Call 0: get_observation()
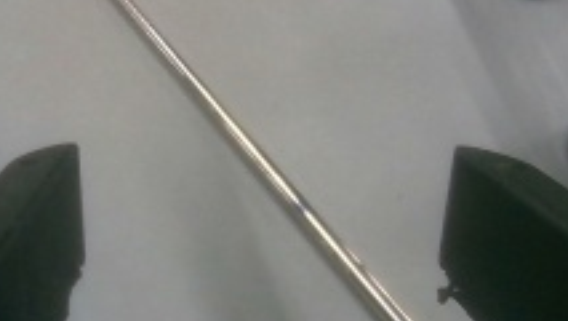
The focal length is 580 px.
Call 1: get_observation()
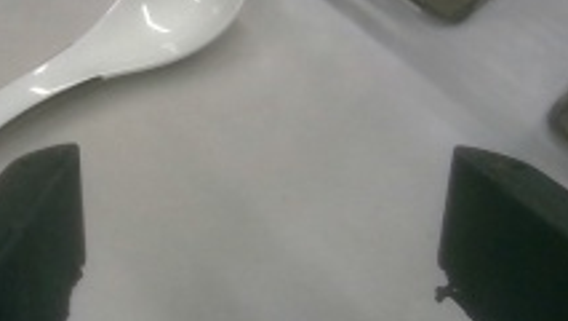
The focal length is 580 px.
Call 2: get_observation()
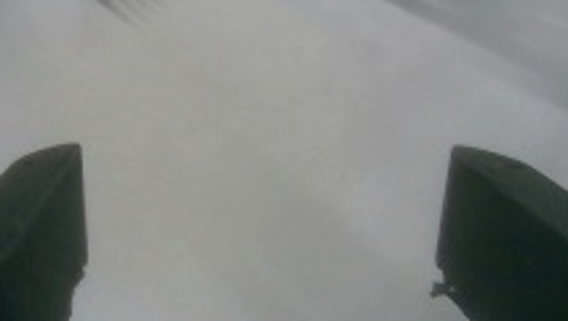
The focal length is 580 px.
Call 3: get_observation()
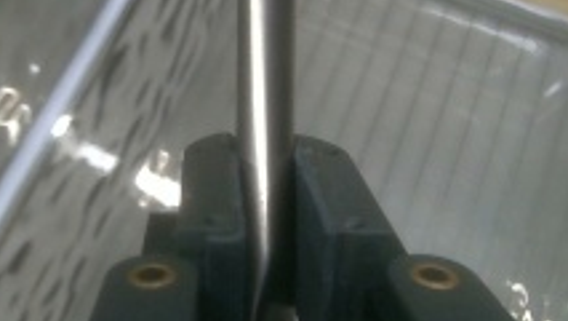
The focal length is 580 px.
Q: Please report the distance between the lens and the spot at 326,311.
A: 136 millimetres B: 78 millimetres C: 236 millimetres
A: B
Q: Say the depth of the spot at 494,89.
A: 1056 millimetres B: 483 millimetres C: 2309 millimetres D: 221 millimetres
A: D
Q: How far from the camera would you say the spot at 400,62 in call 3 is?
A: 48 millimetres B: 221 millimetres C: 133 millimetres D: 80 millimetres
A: B
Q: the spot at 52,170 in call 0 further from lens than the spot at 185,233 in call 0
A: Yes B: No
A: B
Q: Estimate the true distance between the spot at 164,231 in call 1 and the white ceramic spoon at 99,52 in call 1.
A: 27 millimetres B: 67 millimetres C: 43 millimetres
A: B
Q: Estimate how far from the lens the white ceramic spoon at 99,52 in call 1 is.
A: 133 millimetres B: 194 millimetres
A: B
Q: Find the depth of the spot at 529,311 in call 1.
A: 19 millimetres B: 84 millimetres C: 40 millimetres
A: B
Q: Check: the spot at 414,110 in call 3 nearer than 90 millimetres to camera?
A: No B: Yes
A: A
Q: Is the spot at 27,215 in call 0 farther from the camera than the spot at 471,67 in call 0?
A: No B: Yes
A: A
